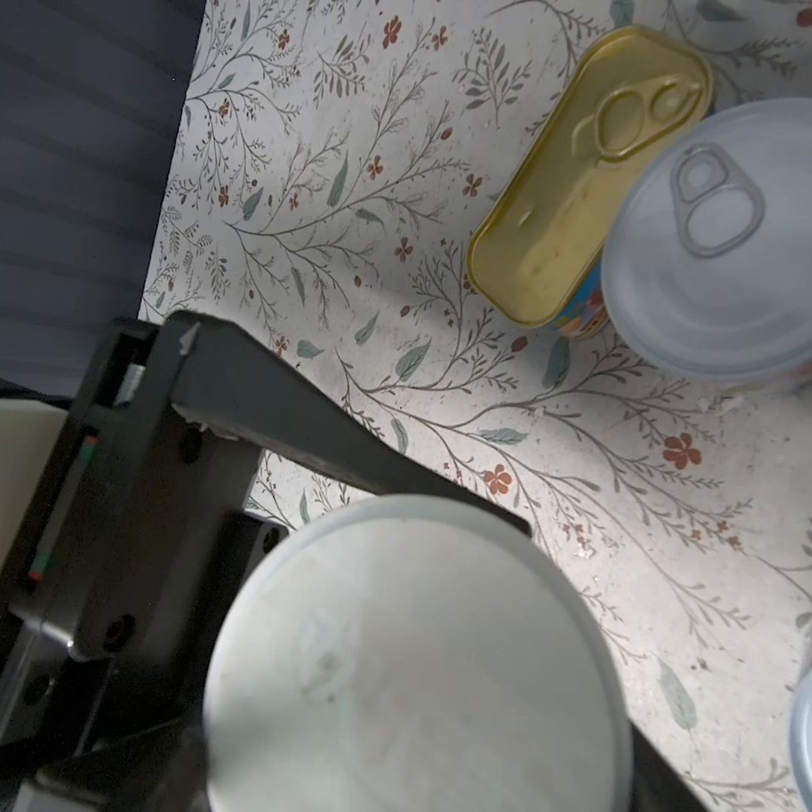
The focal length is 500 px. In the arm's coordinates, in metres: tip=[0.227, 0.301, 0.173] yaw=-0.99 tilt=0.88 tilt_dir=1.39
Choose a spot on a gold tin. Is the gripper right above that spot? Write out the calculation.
Gold tin: pixel (640, 88)
Where the gripper would land: (401, 724)
Offset right in the picture ≈ 0.020 m
Offset up in the picture ≈ 0.171 m
Picture right, in the arm's axes = (cos(yaw), sin(yaw)) = (cos(-0.99), sin(-0.99)) = (0.549, -0.836)
Picture up, in the arm's axes = (-sin(yaw), cos(yaw)) = (0.836, 0.549)
Move = offset right × picture right + offset up × picture up = 0.020 × (0.549, -0.836) + 0.171 × (0.836, 0.549) = (0.154, 0.077) m
New position = tip + move = (0.227, 0.301) + (0.154, 0.077) = (0.381, 0.378) m
Length of the move = √(0.154² + 0.077²) = 0.172 m
Lined up (within 0.02 m)? 0.172 ≥ 0.02, so no
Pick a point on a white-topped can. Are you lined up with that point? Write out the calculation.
White-topped can: pixel (755, 244)
Where the gripper would land: (401, 724)
Offset right in the picture ≈ 0.051 m
Offset up in the picture ≈ 0.107 m
Picture right, in the arm's axes = (cos(yaw), sin(yaw)) = (cos(-0.99), sin(-0.99)) = (0.549, -0.836)
Picture up, in the arm's axes = (-sin(yaw), cos(yaw)) = (0.836, 0.549)
Move = offset right × picture right + offset up × picture up = 0.051 × (0.549, -0.836) + 0.107 × (0.836, 0.549) = (0.117, 0.016) m
New position = tip + move = (0.227, 0.301) + (0.117, 0.016) = (0.344, 0.317) m
Length of the move = √(0.117² + 0.016²) = 0.118 m
Lined up (within 0.02 m)? 0.118 ≥ 0.02, so no
